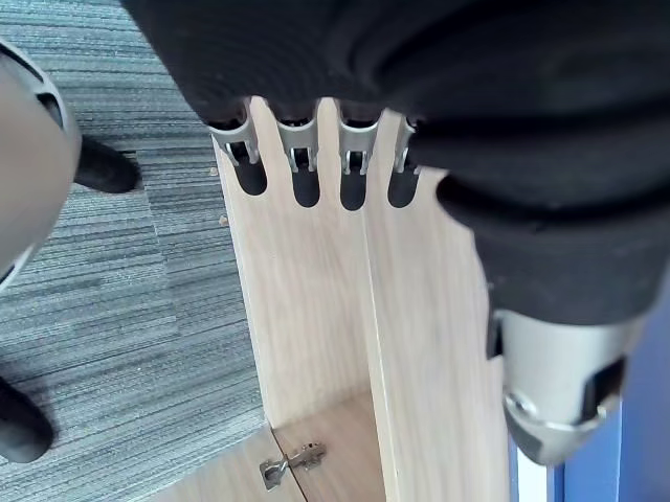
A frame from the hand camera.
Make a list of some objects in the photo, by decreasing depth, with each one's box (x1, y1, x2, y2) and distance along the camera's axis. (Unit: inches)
- metal cabinet hinge: [260, 442, 327, 490], 20.3 in
- light wooden cabinet: [162, 99, 510, 502], 8.2 in

